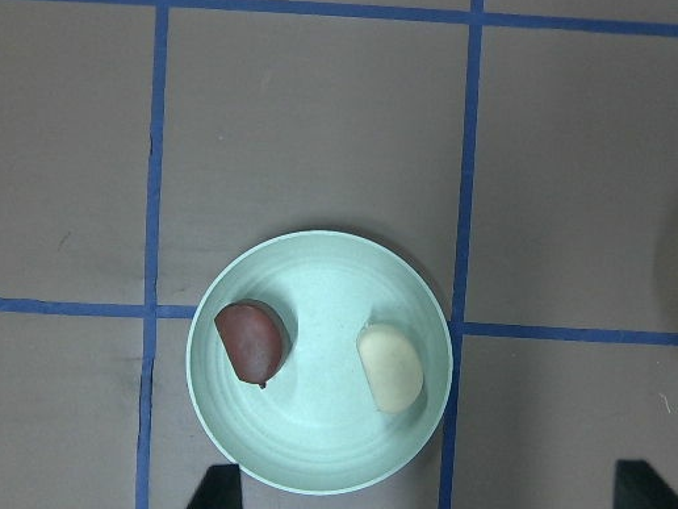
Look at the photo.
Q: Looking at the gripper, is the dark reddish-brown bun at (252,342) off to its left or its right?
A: Left
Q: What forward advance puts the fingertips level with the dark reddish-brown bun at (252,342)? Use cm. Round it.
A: 28 cm
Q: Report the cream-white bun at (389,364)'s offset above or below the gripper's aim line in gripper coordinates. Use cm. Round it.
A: Down 5 cm
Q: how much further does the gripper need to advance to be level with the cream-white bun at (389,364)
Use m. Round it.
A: 0.29 m
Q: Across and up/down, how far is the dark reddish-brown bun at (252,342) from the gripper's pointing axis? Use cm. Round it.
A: Left 10 cm and down 3 cm
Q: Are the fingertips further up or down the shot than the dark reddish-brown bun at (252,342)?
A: Down
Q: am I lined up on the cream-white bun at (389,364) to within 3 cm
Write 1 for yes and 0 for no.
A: 0
